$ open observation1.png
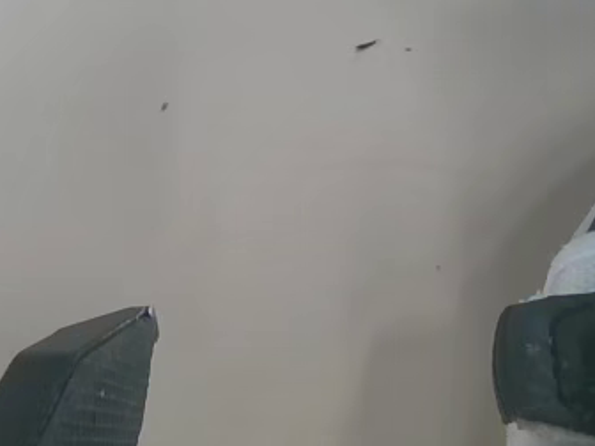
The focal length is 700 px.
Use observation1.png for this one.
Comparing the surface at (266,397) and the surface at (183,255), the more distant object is the surface at (183,255).
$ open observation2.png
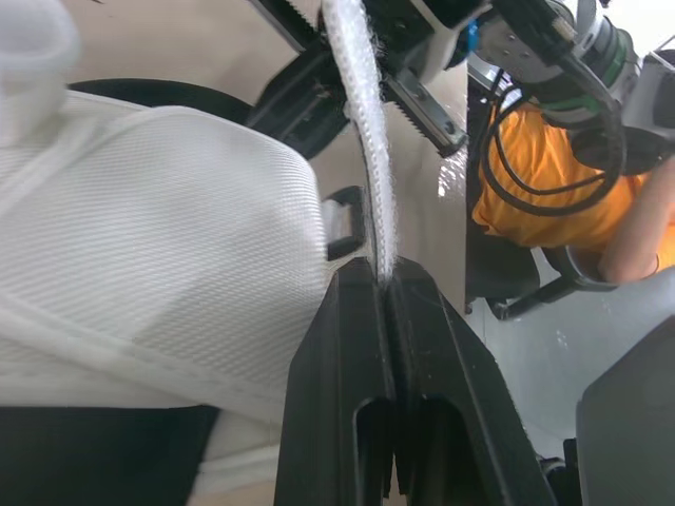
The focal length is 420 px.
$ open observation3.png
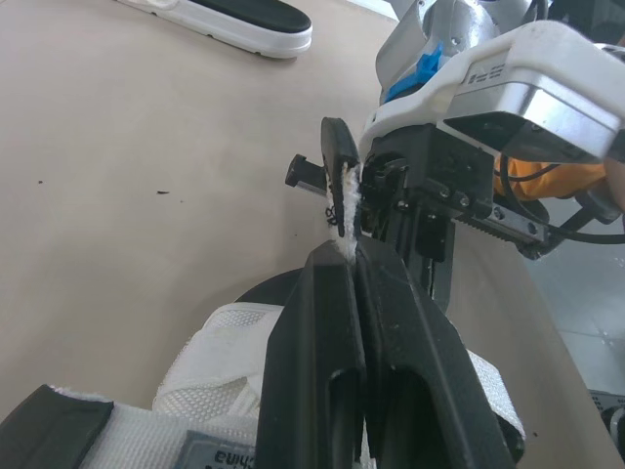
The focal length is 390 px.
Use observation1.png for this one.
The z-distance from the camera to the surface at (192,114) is 187 mm.
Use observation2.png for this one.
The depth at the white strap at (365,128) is 76 mm.
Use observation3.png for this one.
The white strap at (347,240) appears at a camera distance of 80 mm.
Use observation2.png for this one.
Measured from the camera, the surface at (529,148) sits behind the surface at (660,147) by 580 mm.
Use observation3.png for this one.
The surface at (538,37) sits 103 mm from the camera.
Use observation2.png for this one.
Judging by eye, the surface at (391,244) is 86 mm from the camera.
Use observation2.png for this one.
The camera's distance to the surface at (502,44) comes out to 238 mm.
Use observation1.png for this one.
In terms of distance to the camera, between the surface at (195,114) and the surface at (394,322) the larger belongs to the surface at (195,114).
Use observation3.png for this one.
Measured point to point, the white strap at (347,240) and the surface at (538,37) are 80 mm apart.
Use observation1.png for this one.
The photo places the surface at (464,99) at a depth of 171 mm.
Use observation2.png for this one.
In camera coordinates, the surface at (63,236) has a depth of 80 mm.
